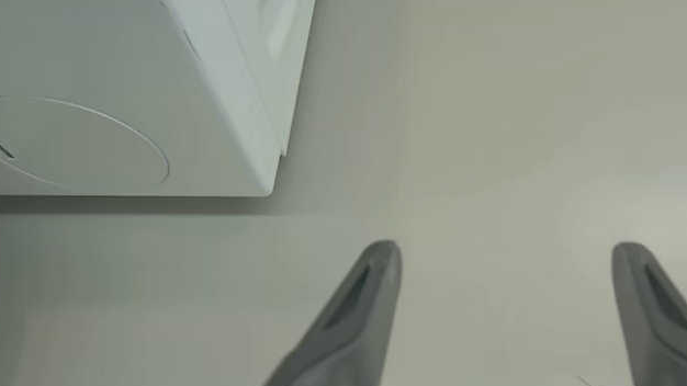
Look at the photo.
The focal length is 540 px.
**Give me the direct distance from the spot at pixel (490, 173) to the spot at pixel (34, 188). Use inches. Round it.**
13

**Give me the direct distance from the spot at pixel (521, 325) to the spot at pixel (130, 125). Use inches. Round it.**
11

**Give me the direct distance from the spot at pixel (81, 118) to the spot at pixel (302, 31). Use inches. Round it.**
8

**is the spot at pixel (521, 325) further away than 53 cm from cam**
no

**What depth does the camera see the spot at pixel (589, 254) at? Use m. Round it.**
0.39

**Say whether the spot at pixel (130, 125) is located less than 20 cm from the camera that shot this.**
no

